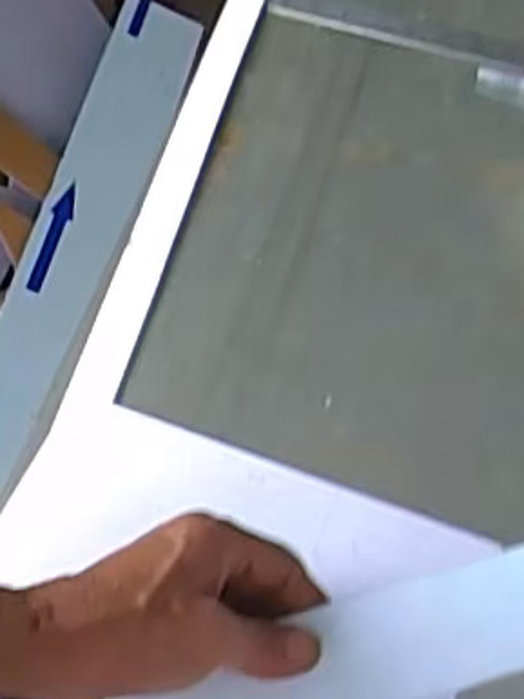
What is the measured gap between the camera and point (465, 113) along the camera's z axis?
2.445ft

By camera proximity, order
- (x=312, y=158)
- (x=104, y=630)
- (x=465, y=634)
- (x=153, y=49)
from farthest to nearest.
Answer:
(x=153, y=49) > (x=312, y=158) > (x=465, y=634) > (x=104, y=630)

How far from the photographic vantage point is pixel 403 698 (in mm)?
465

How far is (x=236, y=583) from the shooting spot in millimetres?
462

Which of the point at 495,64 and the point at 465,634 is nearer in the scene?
the point at 465,634

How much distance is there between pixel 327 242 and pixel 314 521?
0.194m

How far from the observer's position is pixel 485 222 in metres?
0.675

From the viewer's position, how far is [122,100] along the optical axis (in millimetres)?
1823

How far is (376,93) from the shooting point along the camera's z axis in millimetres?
757

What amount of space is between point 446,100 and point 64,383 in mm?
343

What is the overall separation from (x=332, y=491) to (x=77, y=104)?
142.1 cm

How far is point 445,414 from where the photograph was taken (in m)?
0.596

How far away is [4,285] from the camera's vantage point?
5.292ft

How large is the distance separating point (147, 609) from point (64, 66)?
1.553 m

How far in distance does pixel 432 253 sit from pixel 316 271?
0.072 m

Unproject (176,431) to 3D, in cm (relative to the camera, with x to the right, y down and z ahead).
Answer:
(-4.7, 4.5, 59.3)

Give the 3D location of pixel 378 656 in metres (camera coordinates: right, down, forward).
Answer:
(0.050, 0.133, 0.472)

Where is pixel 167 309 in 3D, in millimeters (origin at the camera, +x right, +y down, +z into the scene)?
(-57, -24, 639)

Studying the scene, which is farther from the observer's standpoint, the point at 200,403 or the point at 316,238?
the point at 316,238

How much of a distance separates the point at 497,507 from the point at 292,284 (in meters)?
0.179

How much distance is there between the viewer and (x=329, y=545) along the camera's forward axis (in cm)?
54.9

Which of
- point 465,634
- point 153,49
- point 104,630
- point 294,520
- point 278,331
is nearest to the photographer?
point 104,630

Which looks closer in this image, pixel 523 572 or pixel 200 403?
pixel 523 572
